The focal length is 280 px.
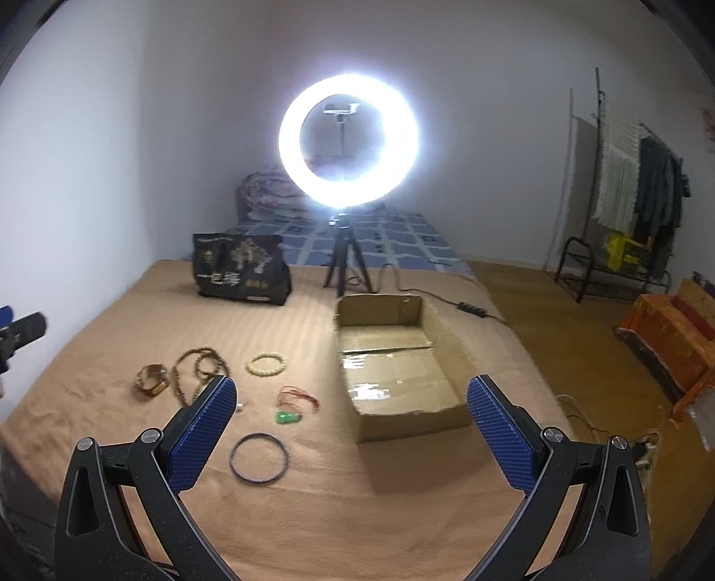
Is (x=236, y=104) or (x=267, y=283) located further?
(x=236, y=104)

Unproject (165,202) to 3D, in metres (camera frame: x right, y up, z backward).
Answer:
(-0.614, 0.312, -0.713)

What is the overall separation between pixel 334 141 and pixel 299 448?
1.613 metres

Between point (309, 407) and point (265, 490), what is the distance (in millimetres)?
134

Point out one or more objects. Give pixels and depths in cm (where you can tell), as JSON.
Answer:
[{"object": "tripod", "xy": [342, 255], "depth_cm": 55.4}, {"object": "open cardboard box", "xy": [398, 367], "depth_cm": 41.9}, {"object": "black printed bag", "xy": [241, 271], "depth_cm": 56.2}, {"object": "brown necklace", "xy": [197, 367]}, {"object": "band", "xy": [151, 380]}, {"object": "pale bracelet", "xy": [267, 363]}]

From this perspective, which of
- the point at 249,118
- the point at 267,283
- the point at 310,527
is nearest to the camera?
the point at 310,527

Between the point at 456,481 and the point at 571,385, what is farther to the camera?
the point at 571,385

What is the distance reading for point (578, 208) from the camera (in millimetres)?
1563

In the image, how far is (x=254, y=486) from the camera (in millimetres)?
235

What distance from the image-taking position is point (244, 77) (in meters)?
0.990

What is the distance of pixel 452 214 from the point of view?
172.6cm

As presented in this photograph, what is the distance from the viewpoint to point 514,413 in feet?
0.249

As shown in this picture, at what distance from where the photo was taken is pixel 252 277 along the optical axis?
1.838ft

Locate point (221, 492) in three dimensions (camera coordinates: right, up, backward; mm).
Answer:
(-143, -214, -220)

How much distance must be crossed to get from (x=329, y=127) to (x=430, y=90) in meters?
0.705

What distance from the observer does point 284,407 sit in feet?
1.123

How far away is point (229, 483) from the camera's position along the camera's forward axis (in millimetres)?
232

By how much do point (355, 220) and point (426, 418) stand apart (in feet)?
3.797
